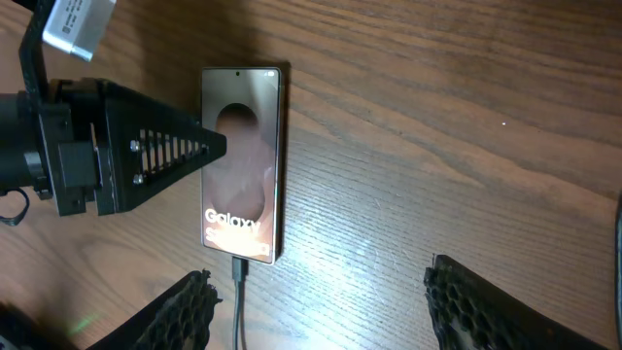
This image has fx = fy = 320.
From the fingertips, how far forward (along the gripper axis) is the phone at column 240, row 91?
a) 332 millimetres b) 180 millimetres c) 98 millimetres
b
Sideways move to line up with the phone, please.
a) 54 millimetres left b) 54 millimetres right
a
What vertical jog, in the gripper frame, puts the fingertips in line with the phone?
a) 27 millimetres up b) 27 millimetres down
a
